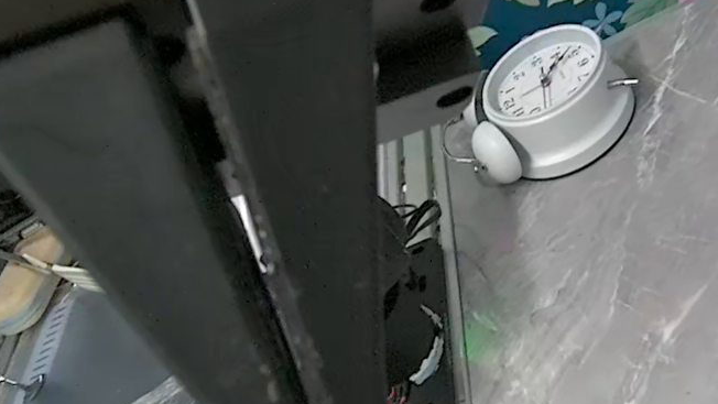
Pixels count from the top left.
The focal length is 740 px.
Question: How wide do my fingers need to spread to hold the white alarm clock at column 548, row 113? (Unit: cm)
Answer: 11.9

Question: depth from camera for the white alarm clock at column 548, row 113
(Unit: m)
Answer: 0.555

